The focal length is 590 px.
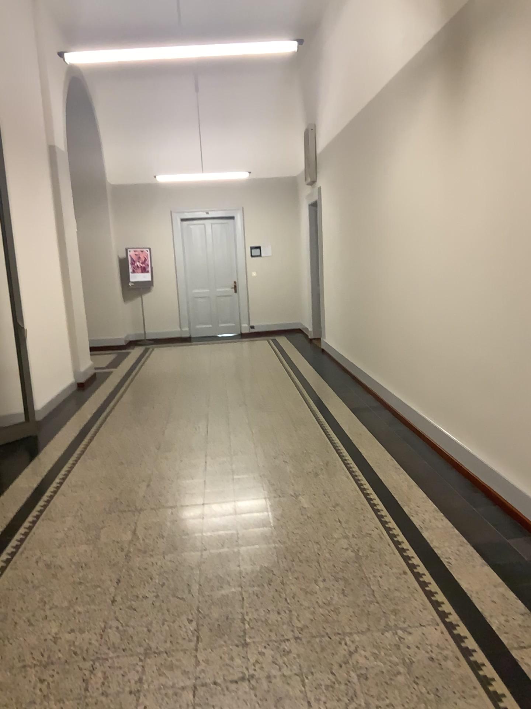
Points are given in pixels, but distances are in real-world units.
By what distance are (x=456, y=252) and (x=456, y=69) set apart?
3.81 feet

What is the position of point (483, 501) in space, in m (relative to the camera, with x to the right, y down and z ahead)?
(1.31, 0.92, 3.52)

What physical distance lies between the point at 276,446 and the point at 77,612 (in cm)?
235

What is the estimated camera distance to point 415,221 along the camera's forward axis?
4742 mm

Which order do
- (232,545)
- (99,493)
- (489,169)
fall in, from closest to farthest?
(232,545) → (489,169) → (99,493)

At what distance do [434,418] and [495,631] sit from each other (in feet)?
7.65

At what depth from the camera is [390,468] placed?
4.16 meters

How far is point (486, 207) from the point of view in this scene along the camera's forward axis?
348 centimetres

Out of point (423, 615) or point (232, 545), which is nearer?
point (423, 615)

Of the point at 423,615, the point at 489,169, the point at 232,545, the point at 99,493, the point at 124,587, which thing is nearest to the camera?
the point at 423,615

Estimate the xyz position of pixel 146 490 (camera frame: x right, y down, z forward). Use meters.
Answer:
(-0.80, 0.97, 3.99)

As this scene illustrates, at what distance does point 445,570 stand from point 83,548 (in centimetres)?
192

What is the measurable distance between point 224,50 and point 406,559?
330 cm

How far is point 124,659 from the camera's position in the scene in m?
2.32

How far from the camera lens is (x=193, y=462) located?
4465 mm

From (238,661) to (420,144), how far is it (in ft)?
12.4

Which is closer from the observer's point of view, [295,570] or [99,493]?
[295,570]

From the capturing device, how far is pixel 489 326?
11.8 feet

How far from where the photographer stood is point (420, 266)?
4691 millimetres

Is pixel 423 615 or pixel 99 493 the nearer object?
pixel 423 615

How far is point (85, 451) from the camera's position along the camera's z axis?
15.7ft

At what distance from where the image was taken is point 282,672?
221 cm

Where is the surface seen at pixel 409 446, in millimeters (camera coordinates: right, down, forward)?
(1144, 781, 4645)
